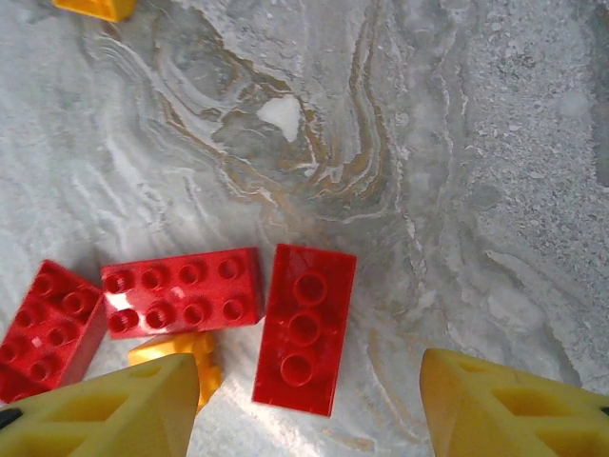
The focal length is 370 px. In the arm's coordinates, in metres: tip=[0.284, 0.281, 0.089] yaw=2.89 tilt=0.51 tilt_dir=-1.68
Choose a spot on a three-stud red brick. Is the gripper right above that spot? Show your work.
Three-stud red brick: at (304, 328)
Going straight down, the gripper lands at: (319, 328)
Offset right in the picture ≈ -0.006 m
Offset up in the picture ≈ -0.001 m
Picture right, in the arm's axes = (cos(yaw), sin(yaw)) = (cos(2.89), sin(2.89)) = (-0.969, 0.249)
Picture up, in the arm's axes = (-sin(yaw), cos(yaw)) = (-0.249, -0.969)
Move = offset right * picture right + offset up * picture up = -0.006 * (-0.969, 0.249) + (-0.001) * (-0.249, -0.969) = (0.006, -0.001) m
Goal = tip + move = (0.284, 0.281) + (0.006, -0.001) = (0.290, 0.280) m
Distance to move = sqrt(0.006^2 + (-0.001)^2) = 0.006 m
Lined up (within 0.02 m)? 0.006 < 0.02, so yes
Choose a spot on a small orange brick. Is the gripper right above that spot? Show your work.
Small orange brick: at (206, 364)
Going straight down, the gripper lands at: (319, 328)
Offset right in the picture ≈ -0.049 m
Offset up in the picture ≈ -0.018 m
Picture right, in the arm's axes = (cos(yaw), sin(yaw)) = (cos(2.89), sin(2.89)) = (-0.969, 0.249)
Picture up, in the arm's axes = (-sin(yaw), cos(yaw)) = (-0.249, -0.969)
Move = offset right * picture right + offset up * picture up = -0.049 * (-0.969, 0.249) + (-0.018) * (-0.249, -0.969) = (0.052, 0.005) m
Goal = tip + move = (0.284, 0.281) + (0.052, 0.005) = (0.336, 0.286) m
Distance to move = sqrt(0.052^2 + 0.005^2) = 0.052 m
Lined up (within 0.02 m)? 0.052 >= 0.02, so no
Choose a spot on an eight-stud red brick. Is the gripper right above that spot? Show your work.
Eight-stud red brick: at (181, 290)
Going straight down, the gripper lands at: (319, 328)
Offset right in the picture ≈ -0.056 m
Offset up in the picture ≈ 0.014 m
Picture right, in the arm's axes = (cos(yaw), sin(yaw)) = (cos(2.89), sin(2.89)) = (-0.969, 0.249)
Picture up, in the arm's axes = (-sin(yaw), cos(yaw)) = (-0.249, -0.969)
Move = offset right * picture right + offset up * picture up = -0.056 * (-0.969, 0.249) + 0.014 * (-0.249, -0.969) = (0.051, -0.028) m
Goal = tip + move = (0.284, 0.281) + (0.051, -0.028) = (0.335, 0.253) m
Distance to move = sqrt(0.051^2 + (-0.028)^2) = 0.058 m
Lined up (within 0.02 m)? 0.058 >= 0.02, so no
